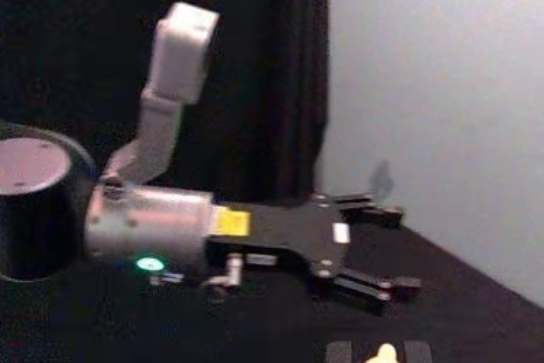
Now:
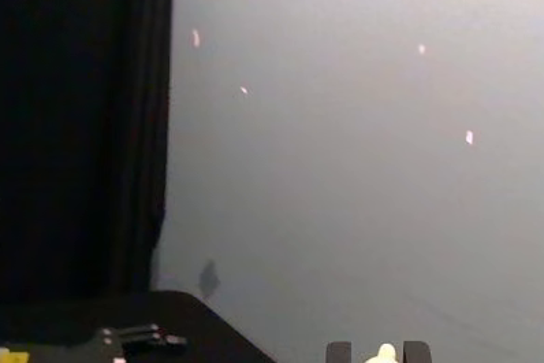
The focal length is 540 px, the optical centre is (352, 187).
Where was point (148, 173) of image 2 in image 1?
[310, 77]
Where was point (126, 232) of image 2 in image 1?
[291, 139]
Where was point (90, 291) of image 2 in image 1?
[258, 200]
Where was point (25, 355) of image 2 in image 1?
[245, 214]
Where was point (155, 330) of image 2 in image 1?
[368, 199]
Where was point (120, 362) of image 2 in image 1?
[341, 226]
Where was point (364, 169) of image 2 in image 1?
out of view
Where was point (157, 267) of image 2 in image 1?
[321, 177]
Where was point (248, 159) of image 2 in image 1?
[425, 43]
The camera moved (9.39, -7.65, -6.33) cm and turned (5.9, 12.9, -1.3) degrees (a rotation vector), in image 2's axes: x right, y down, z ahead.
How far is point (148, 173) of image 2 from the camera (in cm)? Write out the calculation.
Match in image 1: (310, 77)
Lens distortion: small
Without the rotation = (310, 77) rotated by (-5.9, -12.9, 1.3) degrees = (187, 128)
Parallax in y = 128 - 173 = -45 px
Pixels from centre = 128 - 187 = -59 px
Depth = (focal length · move down - pixels from centre · move ahead) / parallax = (540 · (-7.65) - (-59) · (-6.33)) / (-45) = (-4131 - 373.47) / (-45) = -4504.47 / (-45) = 100.1 cm
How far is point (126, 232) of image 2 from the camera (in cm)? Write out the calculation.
Match in image 1: (291, 139)
Lens distortion: small
Without the rotation = (291, 139) rotated by (-5.9, -12.9, 1.3) degrees = (163, 191)
Parallax in y = 191 - 232 = -41 px
Pixels from centre = 191 - 187 = 4 px
Depth = (focal length · move down - pixels from centre · move ahead) / parallax = (540 · (-7.65) - 4 · (-6.33)) / (-41) = (-4131 - (-25.32)) / (-41) = -4105.68 / (-41) = 100.1 cm
